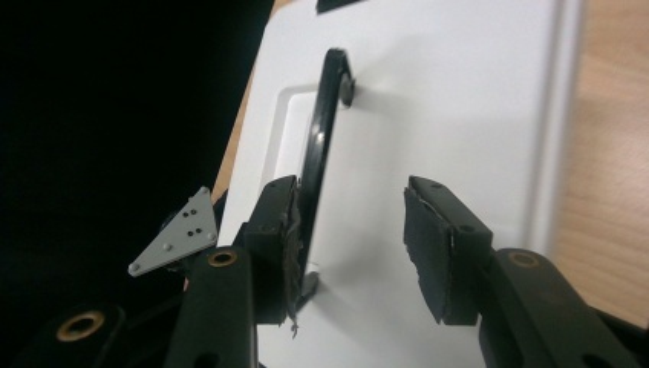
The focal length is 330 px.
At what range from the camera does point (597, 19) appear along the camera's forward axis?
228 millimetres

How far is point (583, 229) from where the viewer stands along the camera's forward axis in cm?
21.2

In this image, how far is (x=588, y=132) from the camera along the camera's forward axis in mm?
218

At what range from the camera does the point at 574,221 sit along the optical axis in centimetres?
21.6

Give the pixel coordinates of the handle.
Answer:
(319, 138)

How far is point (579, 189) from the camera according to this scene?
0.22 metres

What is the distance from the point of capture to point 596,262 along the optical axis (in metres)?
0.21

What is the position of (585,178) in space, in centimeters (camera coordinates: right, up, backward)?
(17.2, 0.4, -21.6)

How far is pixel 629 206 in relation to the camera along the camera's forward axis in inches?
7.90

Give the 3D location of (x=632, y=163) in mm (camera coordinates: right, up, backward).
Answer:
(190, 13, -203)

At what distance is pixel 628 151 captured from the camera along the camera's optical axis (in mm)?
205
